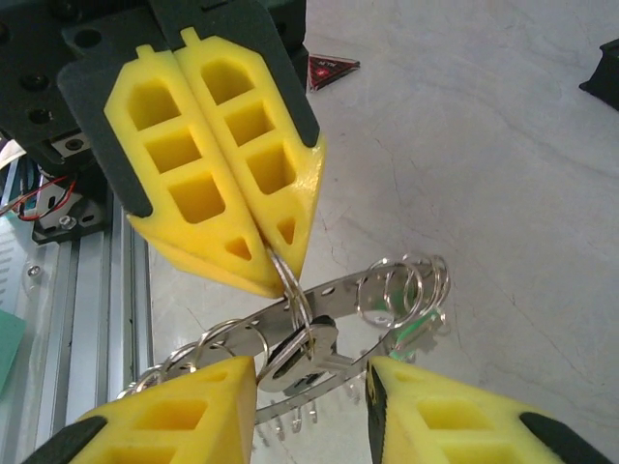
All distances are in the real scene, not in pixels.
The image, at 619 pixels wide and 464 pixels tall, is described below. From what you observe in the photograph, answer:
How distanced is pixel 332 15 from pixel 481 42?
0.649ft

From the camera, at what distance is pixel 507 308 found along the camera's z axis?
0.853 ft

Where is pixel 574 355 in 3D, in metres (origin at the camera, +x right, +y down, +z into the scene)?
(0.171, 0.077, 0.238)

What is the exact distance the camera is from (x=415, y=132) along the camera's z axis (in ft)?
1.206

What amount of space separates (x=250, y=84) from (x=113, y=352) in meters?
0.254

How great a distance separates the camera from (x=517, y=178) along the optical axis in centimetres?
32.1

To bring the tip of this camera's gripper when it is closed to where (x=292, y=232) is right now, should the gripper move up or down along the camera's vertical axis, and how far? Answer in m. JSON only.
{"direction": "up", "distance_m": 0.035}

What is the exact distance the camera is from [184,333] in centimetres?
27.7

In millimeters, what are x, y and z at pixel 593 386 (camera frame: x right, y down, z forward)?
(174, 92, 227)

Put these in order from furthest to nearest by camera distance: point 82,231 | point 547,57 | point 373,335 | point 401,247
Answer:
point 547,57
point 82,231
point 401,247
point 373,335

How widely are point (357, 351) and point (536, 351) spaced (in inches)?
4.50

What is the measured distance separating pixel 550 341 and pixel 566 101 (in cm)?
25.2

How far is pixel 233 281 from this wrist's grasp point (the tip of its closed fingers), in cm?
3.0

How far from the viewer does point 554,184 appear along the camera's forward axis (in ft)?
1.029

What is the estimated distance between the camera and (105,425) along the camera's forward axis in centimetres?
6.2

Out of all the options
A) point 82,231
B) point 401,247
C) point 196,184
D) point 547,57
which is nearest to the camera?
point 196,184

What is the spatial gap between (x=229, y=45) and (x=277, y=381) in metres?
0.090

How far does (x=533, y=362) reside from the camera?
9.39 inches

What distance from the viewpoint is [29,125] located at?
0.364ft

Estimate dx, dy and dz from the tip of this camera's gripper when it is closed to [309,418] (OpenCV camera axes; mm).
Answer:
(1, 80, 144)

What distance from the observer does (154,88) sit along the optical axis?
3.51 inches

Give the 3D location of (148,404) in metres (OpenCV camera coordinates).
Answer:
(-0.029, 0.031, 0.069)

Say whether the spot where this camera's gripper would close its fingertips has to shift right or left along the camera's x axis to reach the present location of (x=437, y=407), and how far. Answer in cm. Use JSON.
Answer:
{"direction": "right", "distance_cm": 2.4}

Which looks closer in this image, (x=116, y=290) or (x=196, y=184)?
(x=196, y=184)

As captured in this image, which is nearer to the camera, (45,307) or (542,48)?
(45,307)

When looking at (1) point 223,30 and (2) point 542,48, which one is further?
(2) point 542,48

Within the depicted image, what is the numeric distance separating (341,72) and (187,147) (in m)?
0.380
